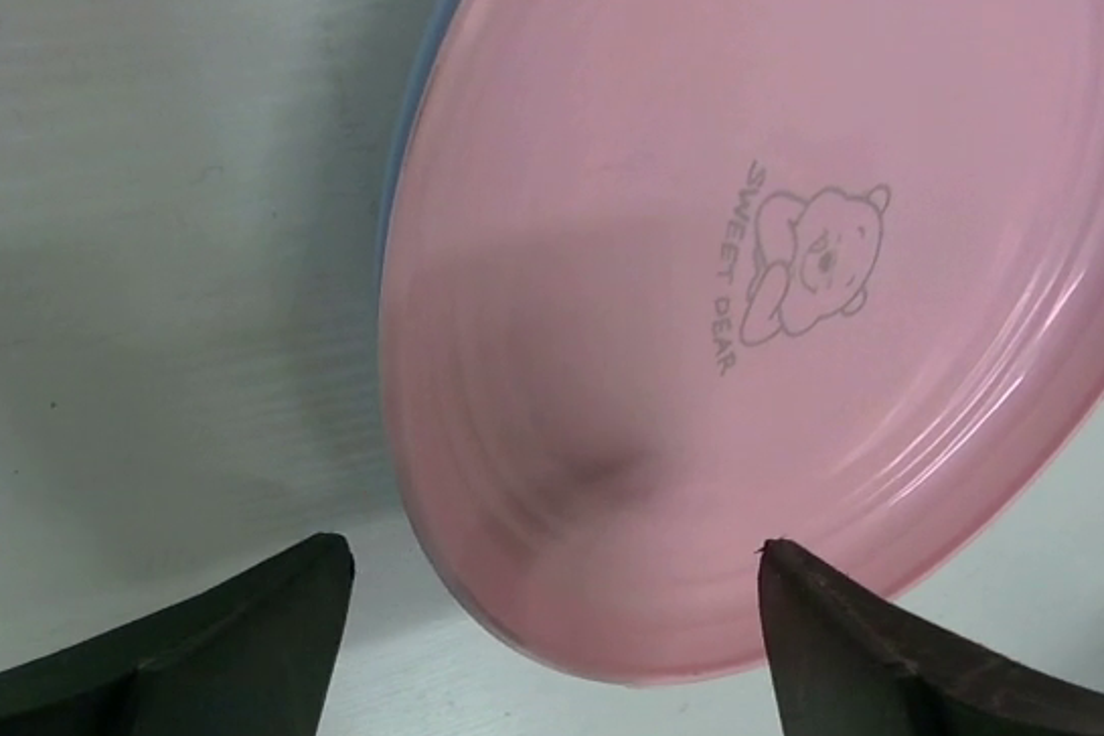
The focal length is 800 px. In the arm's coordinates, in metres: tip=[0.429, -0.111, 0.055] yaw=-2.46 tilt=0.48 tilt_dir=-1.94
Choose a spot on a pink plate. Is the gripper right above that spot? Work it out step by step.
Pink plate: at (766, 254)
Going straight down, the gripper lands at: (514, 496)
Error right in the picture ~ 0.059 m
Error up in the picture ~ 0.040 m
Picture right, in the arm's axes = (cos(yaw), sin(yaw)) = (cos(-2.46), sin(-2.46)) = (-0.777, -0.630)
Picture up, in the arm's axes = (-sin(yaw), cos(yaw)) = (0.630, -0.777)
Move = error right * picture right + error up * picture up = 0.059 * (-0.777, -0.630) + 0.040 * (0.630, -0.777) = (-0.021, -0.068) m
New position = tip + move = (0.429, -0.111) + (-0.021, -0.068) = (0.408, -0.179) m
Length of the move = sqrt((-0.021)**2 + (-0.068)**2) = 0.071 m
Lined up (within 0.02 m)? 0.071 >= 0.02, so no
